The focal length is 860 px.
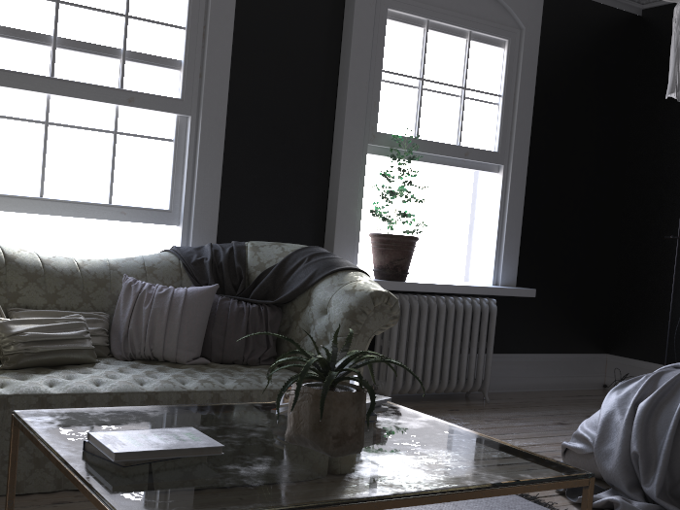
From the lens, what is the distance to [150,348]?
4527 mm

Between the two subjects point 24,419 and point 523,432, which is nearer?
point 24,419

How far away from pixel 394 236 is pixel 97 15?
2.53 m

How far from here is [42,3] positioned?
199 inches

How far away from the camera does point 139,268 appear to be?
4.93m

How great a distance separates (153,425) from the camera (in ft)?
8.71

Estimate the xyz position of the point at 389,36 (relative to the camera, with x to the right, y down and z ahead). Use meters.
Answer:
(0.36, -1.62, 6.43)

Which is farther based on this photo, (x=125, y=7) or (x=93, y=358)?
(x=125, y=7)

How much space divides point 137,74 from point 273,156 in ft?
3.72

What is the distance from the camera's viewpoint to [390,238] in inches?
248

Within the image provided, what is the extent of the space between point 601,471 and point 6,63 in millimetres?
3982

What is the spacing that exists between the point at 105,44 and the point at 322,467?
147 inches

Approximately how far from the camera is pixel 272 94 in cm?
602

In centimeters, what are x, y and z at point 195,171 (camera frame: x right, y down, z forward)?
(-94, -55, 562)

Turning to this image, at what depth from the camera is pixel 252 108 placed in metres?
5.94

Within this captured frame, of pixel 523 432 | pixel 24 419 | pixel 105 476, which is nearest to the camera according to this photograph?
pixel 105 476

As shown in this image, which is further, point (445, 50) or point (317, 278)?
point (445, 50)

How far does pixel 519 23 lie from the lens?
280 inches

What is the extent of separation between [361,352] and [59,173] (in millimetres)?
3296

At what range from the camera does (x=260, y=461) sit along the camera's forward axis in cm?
236

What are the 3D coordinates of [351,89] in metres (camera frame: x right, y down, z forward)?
(0.08, -1.18, 6.22)

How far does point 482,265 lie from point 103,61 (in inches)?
143

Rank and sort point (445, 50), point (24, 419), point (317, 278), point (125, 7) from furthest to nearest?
point (445, 50)
point (125, 7)
point (317, 278)
point (24, 419)
